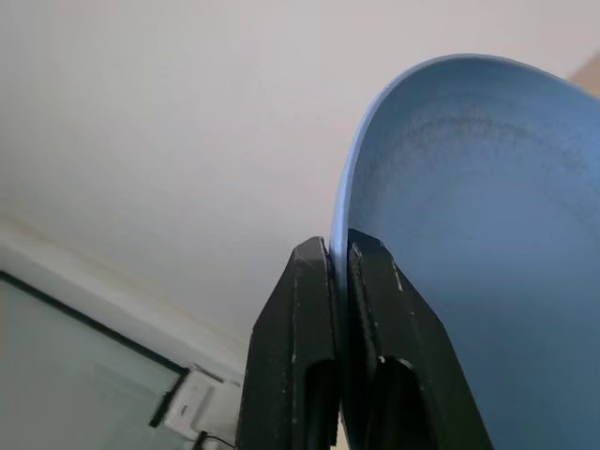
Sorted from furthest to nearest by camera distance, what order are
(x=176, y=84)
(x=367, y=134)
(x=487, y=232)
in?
(x=176, y=84) → (x=487, y=232) → (x=367, y=134)

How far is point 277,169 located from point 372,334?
2.535ft

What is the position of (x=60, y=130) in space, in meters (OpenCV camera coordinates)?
(-0.566, -0.227, 0.882)

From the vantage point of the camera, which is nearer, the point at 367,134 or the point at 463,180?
the point at 367,134

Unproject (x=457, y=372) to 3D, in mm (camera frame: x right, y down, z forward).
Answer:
(27, 24, 61)

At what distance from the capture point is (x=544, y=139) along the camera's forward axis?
0.167m

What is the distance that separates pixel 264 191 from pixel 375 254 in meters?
0.804

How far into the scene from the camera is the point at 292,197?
0.860 meters

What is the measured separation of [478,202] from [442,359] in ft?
0.353

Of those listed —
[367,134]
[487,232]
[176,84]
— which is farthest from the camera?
[176,84]

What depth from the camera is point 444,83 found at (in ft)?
0.439

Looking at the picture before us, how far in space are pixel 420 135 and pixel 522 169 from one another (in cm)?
6.3

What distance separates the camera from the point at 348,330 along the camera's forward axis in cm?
7.1

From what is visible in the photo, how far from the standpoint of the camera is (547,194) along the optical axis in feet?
0.552

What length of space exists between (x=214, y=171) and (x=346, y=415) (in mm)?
835

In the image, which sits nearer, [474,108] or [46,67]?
[474,108]

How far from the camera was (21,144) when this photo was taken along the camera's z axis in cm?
94.7

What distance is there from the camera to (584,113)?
0.536 ft

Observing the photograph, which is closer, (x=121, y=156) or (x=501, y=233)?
(x=501, y=233)

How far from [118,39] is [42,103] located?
10.31 inches

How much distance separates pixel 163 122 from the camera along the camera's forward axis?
32.04 inches

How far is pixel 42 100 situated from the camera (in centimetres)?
84.2

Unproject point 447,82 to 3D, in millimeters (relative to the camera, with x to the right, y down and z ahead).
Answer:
(56, -52, 134)
